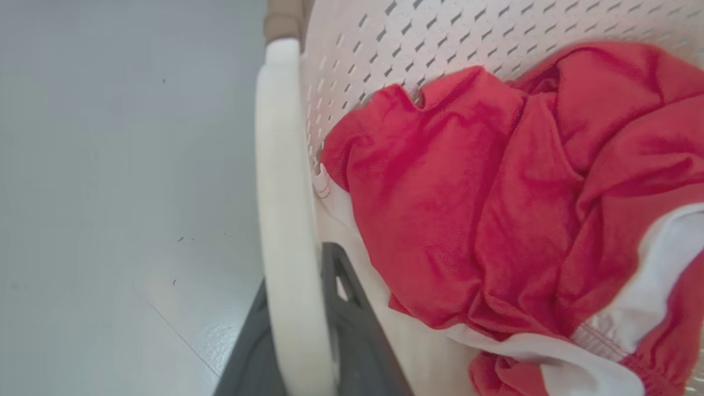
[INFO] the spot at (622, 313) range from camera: 5.9 in
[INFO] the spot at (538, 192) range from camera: 7.5 in
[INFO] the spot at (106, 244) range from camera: 8.1 in
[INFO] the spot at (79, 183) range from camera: 8.1 in
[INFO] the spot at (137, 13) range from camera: 8.8 in
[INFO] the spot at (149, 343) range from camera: 8.0 in
